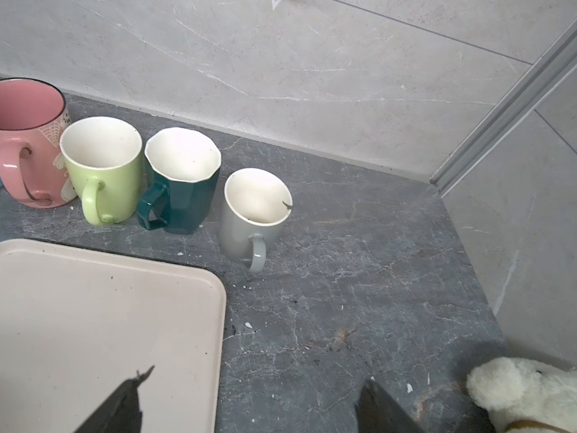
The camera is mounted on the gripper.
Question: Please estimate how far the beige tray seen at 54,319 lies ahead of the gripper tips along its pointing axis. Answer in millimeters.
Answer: 170 mm

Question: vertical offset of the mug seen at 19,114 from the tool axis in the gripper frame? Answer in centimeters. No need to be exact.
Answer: 4 cm up

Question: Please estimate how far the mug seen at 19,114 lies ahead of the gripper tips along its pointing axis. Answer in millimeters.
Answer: 279 mm

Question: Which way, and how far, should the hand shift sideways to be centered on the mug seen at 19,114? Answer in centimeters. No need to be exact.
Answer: 26 cm left

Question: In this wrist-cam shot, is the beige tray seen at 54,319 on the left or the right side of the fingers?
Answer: Left

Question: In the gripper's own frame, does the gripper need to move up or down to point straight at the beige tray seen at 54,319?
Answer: Down

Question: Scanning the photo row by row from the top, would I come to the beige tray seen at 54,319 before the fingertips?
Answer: Yes

